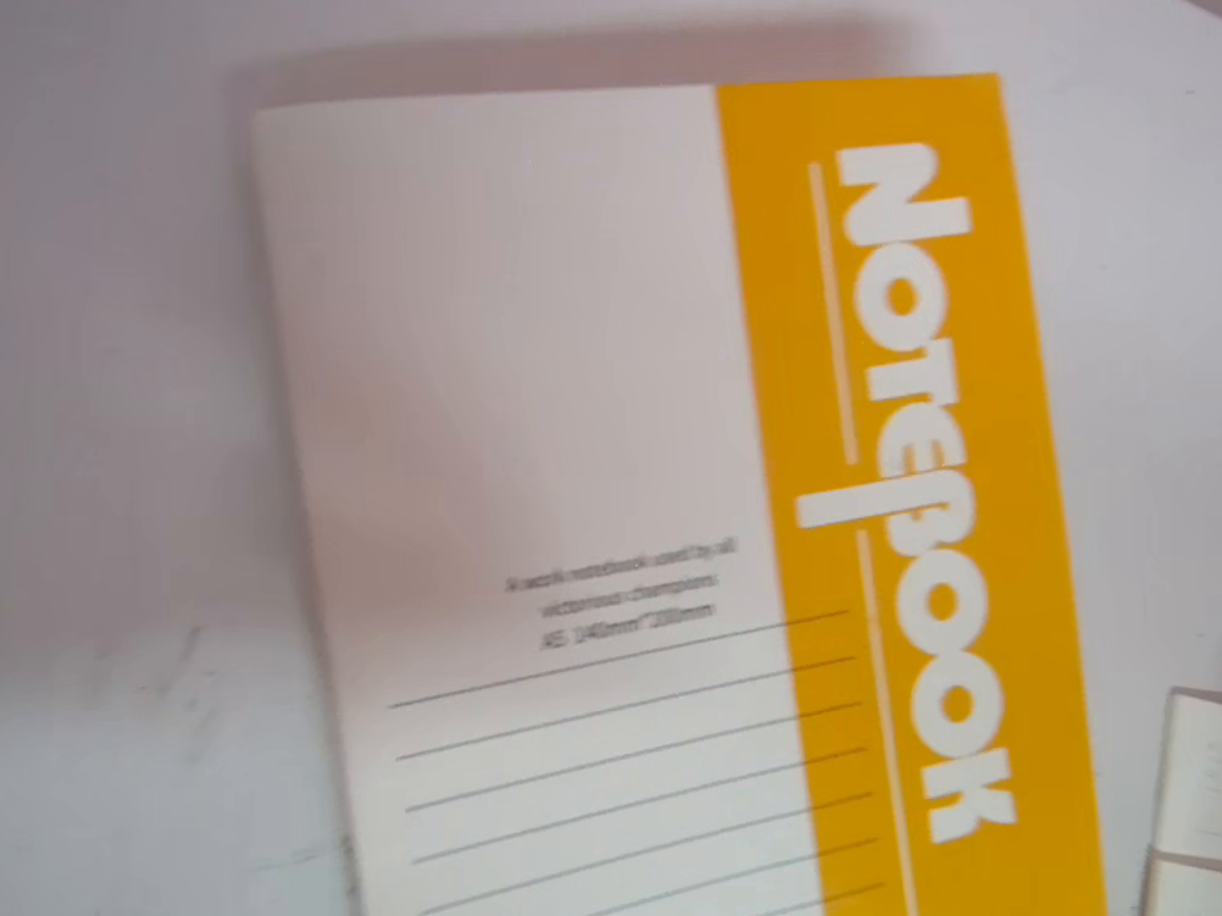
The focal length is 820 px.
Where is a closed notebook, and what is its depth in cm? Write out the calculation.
Pixel: (644, 521)
Endpoints: (330, 711), (1078, 604)
Size in the image = sqrt((1078 - 330)**2 + (711 - 604)**2) = 756 px
Real size ~ 14.6 cm
Distance = focal length * real size / size in the image = 820 * 14.6 / 756 = 15.8 cm
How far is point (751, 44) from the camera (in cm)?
17.0
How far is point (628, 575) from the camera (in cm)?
15.4
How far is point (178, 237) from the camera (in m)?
0.13
